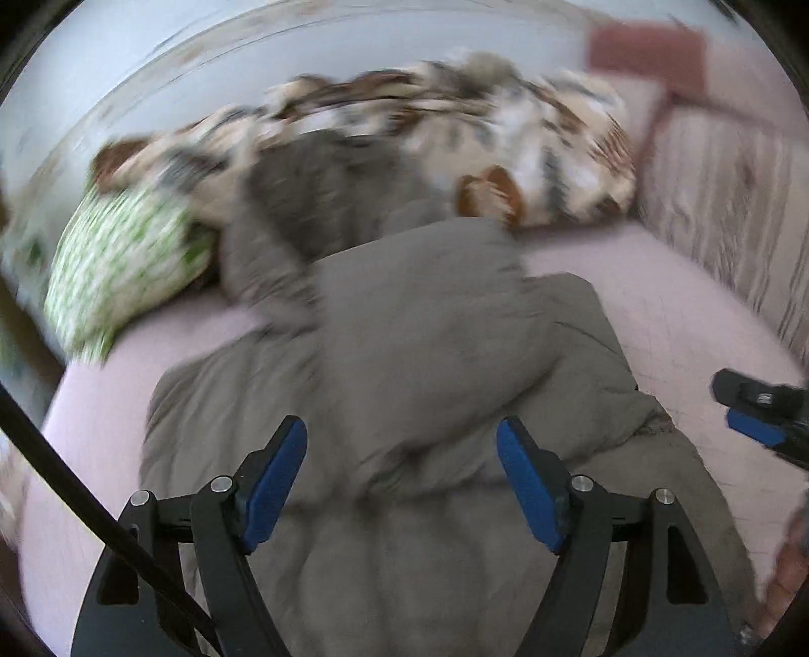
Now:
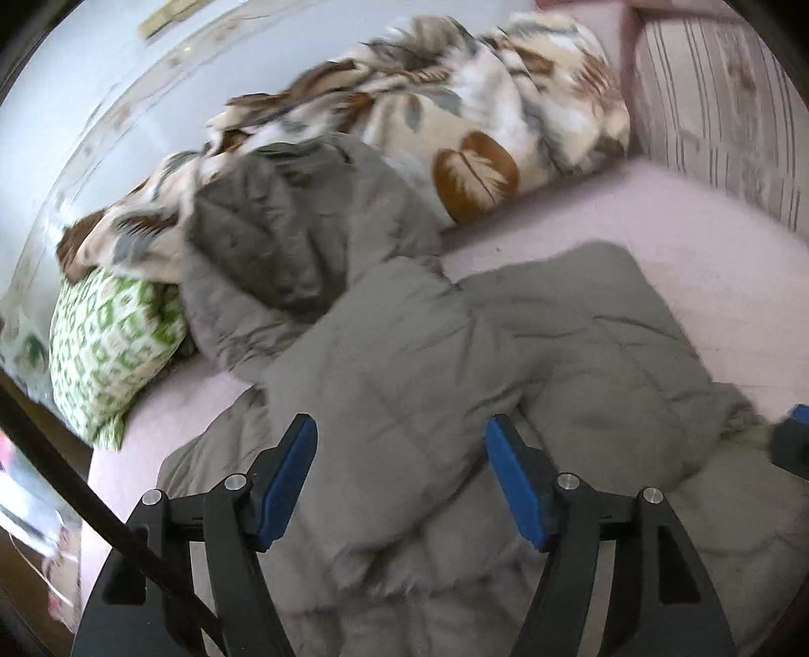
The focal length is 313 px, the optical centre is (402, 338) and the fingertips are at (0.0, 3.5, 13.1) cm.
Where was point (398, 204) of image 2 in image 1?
[425, 210]
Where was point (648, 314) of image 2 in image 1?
[597, 331]
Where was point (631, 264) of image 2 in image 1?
[594, 298]
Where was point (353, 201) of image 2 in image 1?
[388, 197]
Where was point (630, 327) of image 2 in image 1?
[582, 335]
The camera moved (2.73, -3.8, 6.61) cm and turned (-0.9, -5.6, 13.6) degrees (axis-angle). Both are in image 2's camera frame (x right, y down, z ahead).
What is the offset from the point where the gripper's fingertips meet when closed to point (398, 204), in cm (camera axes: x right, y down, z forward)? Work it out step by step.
In image 1: (425, 210)
Lens distortion: small
Without the rotation = (425, 210) rotated by (0.9, 5.6, -13.6) degrees = (424, 198)
Parallax in x = 424 - 398 = 26 px
Pixels from centre = 424 - 402 = 22 px
Depth = (focal length · move right - pixels from centre · move ahead) / parallax = (313 · 2.73 - 22 · 6.61) / 26 = (854.49 - 145.42) / 26 = 709.07 / 26 = 27.3 cm
Right of the camera ≈ -0.4 cm
Down from the camera ≈ -12.5 cm
From the fingertips = (right, down, depth) - fingertips = (-0.4, -12.5, 27.3) - (0.0, 3.5, 13.1) = (-0.4, -16.0, 14.2) cm
Between the fingers? no
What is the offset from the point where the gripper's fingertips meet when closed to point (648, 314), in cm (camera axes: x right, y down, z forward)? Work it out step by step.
In image 1: (597, 331)
Lens distortion: too large to triangulate
Depth ≈ 15.5 cm
Right of the camera ≈ 15.9 cm
Down from the camera ≈ -1.6 cm
From the fingertips = (right, down, depth) - fingertips = (15.9, -1.6, 15.5) - (0.0, 3.5, 13.1) = (15.9, -5.1, 2.4) cm
Between the fingers? no
